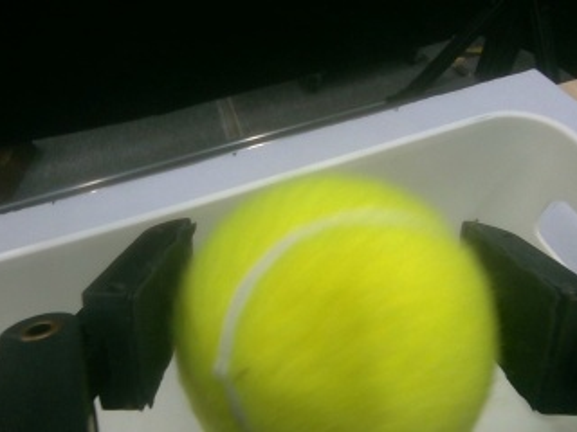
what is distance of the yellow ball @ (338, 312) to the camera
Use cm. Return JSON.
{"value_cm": 5.7}
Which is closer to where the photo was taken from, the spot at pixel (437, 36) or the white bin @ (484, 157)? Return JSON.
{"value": "white bin @ (484, 157)"}
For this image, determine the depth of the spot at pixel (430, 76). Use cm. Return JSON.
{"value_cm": 128.0}
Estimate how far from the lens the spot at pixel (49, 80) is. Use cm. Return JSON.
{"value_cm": 97.3}
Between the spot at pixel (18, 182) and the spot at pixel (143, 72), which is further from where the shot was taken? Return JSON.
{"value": "spot at pixel (18, 182)"}
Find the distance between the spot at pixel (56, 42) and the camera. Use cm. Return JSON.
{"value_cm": 90.4}
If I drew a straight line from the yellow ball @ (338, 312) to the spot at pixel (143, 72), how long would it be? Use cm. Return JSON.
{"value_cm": 111.3}
